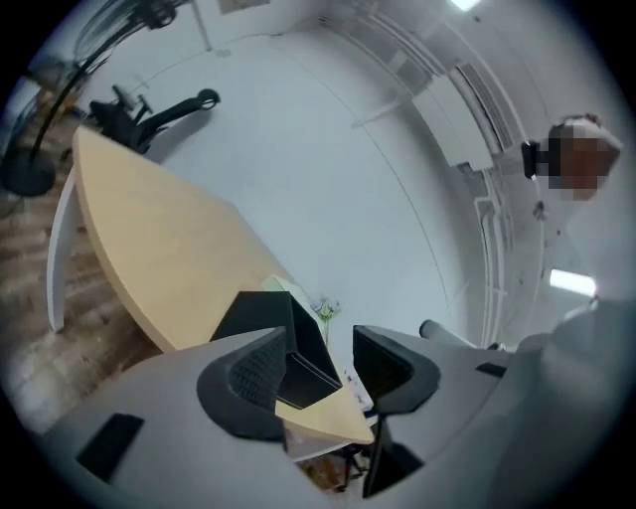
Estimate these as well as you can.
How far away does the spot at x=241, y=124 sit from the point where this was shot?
0.896 m

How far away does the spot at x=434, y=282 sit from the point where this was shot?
1.613 m

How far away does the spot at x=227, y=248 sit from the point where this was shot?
0.426 m

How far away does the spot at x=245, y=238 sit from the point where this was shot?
0.716 m

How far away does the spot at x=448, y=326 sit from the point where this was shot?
1.905 m

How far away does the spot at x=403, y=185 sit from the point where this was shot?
1.312 m

